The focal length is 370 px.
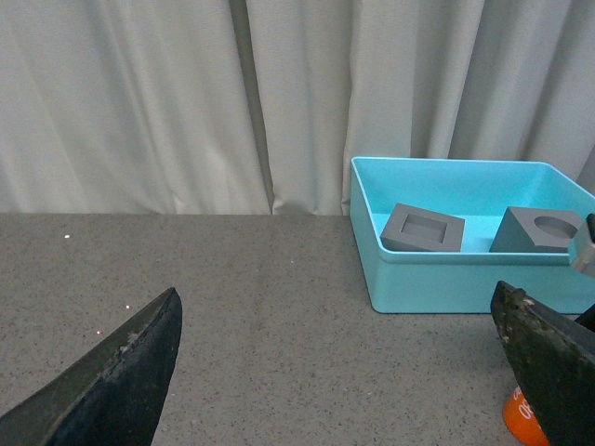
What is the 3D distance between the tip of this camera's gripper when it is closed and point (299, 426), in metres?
0.28

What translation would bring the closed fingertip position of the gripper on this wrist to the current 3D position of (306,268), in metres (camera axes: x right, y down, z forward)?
(0.003, 0.037, 0.418)

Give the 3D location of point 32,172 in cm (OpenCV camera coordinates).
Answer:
(-41.4, -8.8, 57.4)

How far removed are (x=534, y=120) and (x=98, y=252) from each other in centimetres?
71.1

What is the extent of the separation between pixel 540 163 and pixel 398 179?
232 millimetres

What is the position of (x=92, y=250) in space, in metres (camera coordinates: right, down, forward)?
(-0.298, 0.032, 0.538)

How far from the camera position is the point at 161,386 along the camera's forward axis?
0.283 ft

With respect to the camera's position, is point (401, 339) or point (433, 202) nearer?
point (401, 339)

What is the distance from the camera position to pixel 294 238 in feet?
1.89

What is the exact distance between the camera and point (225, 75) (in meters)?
0.49

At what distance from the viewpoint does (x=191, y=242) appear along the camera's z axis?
563mm

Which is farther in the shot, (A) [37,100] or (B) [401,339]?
(A) [37,100]

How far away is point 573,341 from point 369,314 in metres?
0.39

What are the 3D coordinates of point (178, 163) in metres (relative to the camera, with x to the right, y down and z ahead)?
(-0.184, -0.101, 0.573)

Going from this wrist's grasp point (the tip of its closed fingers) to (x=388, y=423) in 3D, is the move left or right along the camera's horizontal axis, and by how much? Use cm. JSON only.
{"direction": "right", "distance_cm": 7.3}

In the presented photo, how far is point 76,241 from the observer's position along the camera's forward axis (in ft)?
1.82

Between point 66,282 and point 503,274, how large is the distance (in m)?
0.53

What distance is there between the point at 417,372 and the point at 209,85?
0.44 m

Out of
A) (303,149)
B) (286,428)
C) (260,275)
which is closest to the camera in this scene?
(286,428)

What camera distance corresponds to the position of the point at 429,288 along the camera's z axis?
16.44 inches

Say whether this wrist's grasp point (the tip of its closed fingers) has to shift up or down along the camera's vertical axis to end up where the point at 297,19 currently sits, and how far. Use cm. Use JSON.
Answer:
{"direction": "up", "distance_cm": 27.6}

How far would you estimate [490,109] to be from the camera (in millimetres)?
557

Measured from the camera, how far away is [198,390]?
36.0 cm

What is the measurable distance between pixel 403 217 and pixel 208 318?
270mm

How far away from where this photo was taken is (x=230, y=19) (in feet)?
1.51

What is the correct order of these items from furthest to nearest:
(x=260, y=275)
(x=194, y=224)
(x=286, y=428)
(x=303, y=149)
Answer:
(x=194, y=224), (x=303, y=149), (x=260, y=275), (x=286, y=428)

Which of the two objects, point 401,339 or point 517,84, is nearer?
point 401,339
